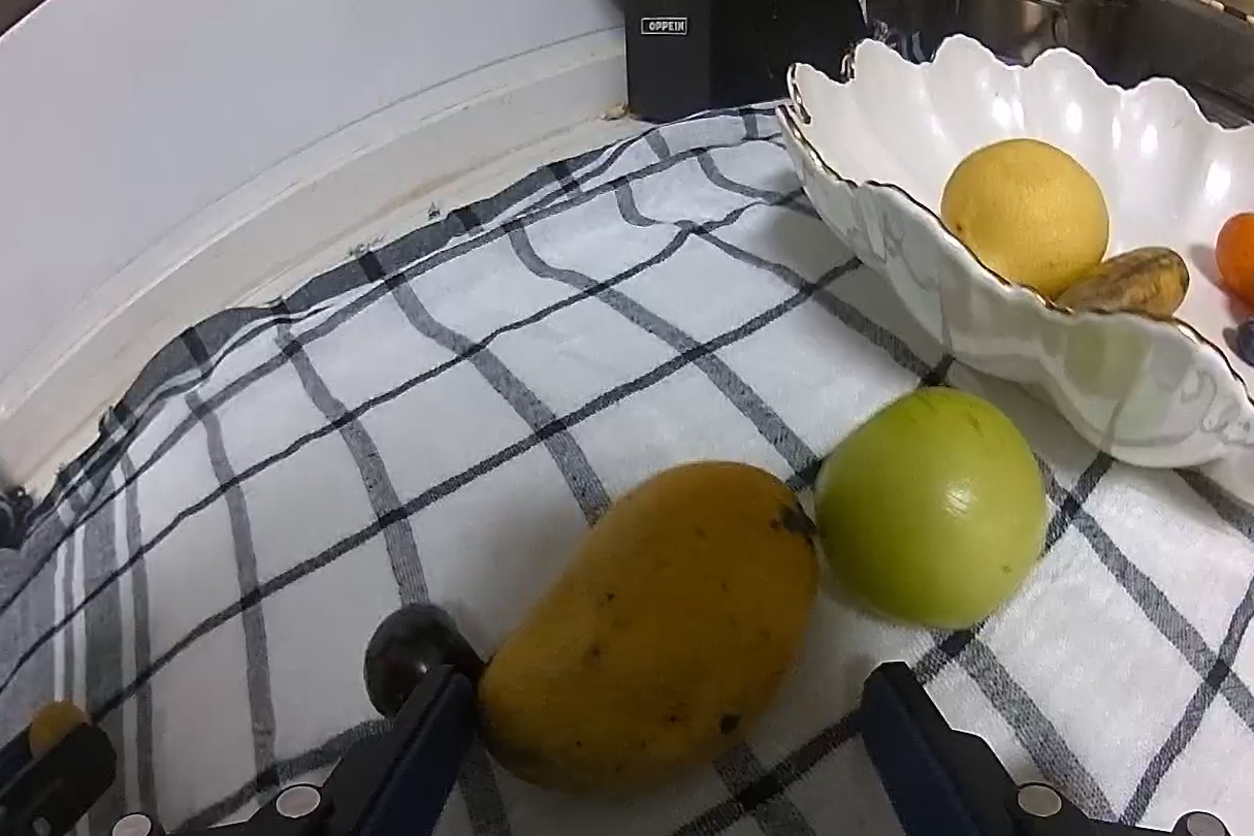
the mango at (660,645) real-world length: 7 centimeters
